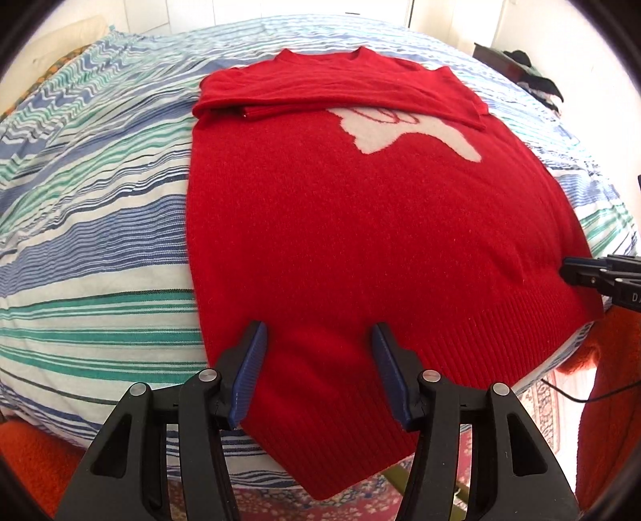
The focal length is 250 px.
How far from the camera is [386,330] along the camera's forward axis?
0.097 metres

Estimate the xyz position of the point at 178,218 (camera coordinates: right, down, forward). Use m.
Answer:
(-0.083, -0.027, 0.129)

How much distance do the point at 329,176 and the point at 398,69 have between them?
32.1 cm

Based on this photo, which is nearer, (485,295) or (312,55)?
(485,295)

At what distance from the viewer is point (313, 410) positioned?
0.089 metres

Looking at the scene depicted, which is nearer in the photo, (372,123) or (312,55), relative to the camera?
(372,123)

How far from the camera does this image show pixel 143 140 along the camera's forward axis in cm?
18.9

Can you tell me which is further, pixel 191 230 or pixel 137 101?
pixel 137 101

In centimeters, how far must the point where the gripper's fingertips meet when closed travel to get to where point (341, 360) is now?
3.5

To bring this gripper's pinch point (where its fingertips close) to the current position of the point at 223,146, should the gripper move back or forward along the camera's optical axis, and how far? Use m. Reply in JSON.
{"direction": "forward", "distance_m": 0.026}

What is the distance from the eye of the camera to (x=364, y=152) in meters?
0.152

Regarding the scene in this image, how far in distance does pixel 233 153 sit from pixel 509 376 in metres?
0.216

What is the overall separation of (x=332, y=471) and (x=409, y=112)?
27.5cm

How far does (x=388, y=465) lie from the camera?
7.7cm

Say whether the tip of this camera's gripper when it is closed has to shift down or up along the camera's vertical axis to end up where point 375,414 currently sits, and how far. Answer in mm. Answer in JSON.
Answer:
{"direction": "down", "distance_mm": 28}

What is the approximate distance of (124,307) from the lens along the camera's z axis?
0.103 metres

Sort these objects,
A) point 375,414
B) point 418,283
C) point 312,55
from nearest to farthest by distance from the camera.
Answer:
point 375,414
point 418,283
point 312,55

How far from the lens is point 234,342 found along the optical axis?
0.101 metres

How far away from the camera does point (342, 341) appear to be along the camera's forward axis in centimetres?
10.1

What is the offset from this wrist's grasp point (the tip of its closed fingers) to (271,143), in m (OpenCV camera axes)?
(-0.032, -0.120, 0.027)

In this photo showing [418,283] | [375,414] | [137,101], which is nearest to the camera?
[375,414]

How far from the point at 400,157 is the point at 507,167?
0.115 m

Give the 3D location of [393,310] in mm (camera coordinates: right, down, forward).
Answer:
(34, 21, 105)

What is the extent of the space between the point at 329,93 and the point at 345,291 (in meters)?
0.191

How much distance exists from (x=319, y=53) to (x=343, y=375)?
1.584 ft

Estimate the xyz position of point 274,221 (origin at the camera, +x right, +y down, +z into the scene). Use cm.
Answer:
(-2.2, -2.2, 12.3)

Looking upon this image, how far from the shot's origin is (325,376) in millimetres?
95
